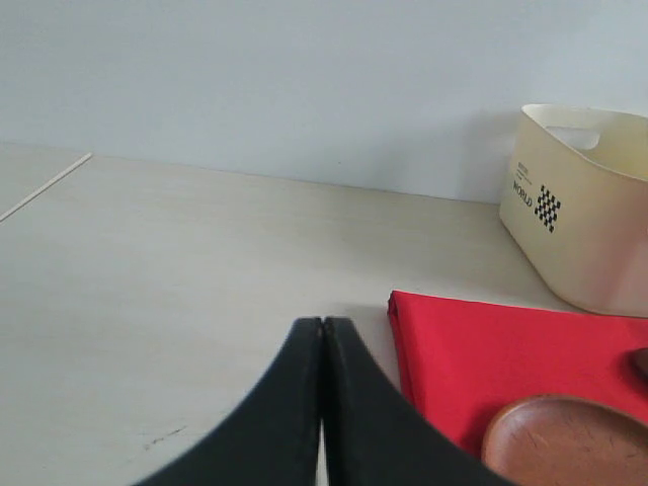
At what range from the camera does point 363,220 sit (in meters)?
0.58

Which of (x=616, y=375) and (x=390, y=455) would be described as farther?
(x=616, y=375)

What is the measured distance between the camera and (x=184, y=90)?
0.61 m

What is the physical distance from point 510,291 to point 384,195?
0.713 ft

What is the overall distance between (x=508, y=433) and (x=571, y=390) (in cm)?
7.4

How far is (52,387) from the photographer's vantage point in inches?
12.85

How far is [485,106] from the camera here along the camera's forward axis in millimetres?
594

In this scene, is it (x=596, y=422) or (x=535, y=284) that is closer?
(x=596, y=422)

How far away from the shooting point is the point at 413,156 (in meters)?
0.63

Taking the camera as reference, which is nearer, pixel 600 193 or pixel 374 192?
pixel 600 193

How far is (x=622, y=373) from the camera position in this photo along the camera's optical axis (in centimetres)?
36.8

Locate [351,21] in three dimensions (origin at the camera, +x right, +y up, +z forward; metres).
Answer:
(0.033, 0.221, 0.558)

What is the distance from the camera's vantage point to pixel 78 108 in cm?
63.4

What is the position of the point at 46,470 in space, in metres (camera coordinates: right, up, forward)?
(-0.152, -0.137, 0.276)

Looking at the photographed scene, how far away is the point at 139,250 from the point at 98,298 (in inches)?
2.99

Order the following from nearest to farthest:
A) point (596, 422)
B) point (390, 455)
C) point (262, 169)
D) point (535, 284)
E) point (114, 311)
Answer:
point (390, 455)
point (596, 422)
point (114, 311)
point (535, 284)
point (262, 169)

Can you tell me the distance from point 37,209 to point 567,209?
52.6 centimetres

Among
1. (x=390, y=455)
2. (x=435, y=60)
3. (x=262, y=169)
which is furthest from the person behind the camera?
(x=262, y=169)

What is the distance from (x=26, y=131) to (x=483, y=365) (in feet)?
2.04

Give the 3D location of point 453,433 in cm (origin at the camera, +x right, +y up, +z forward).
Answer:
(7.9, -12.8, 30.2)

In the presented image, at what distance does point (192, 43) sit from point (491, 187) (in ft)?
1.34

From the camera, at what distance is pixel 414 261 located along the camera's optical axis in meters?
0.51

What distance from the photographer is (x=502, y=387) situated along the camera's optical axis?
33.9 cm
